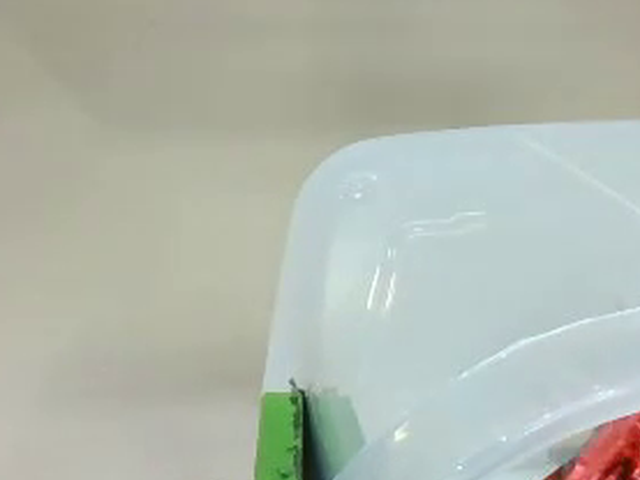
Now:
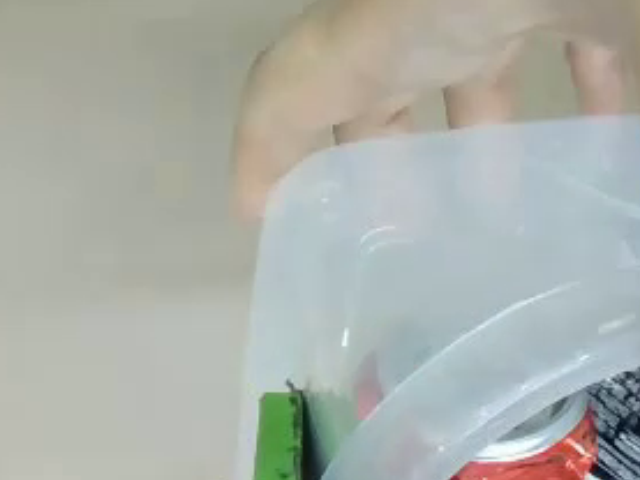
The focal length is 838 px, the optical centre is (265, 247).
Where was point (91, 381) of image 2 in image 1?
[145, 150]
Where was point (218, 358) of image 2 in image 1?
[323, 132]
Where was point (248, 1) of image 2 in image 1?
out of view
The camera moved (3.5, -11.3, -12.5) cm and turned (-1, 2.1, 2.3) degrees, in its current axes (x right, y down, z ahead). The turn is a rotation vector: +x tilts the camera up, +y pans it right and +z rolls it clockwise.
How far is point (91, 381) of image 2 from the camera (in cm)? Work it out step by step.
Same point in image 1: (145, 150)
Lens distortion: small
Corrected for the turn = (145, 150) rotated by (1, -2.1, -2.3) degrees = (109, 140)
Disparity in y = 140 - 381 = -241 px
Pixels from centre = 140 - 247 = -107 px
Depth = (focal length * move down - pixels from centre * move ahead) / disparity = (838 * (-11.3) - (-107) * (-12.5)) / (-241) = (-9469.4 - 1337.5) / (-241) = -10806.9 / (-241) = 44.8 cm
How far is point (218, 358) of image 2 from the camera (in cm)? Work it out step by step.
Same point in image 1: (323, 132)
Lens distortion: small
Corrected for the turn = (323, 132) rotated by (1, -2.1, -2.3) degrees = (287, 116)
Disparity in y = 116 - 358 = -242 px
Pixels from centre = 116 - 247 = -131 px
Depth = (focal length * move down - pixels from centre * move ahead) / disparity = (838 * (-11.3) - (-131) * (-12.5)) / (-242) = (-9469.4 - 1637.5) / (-242) = -11106.9 / (-242) = 45.9 cm
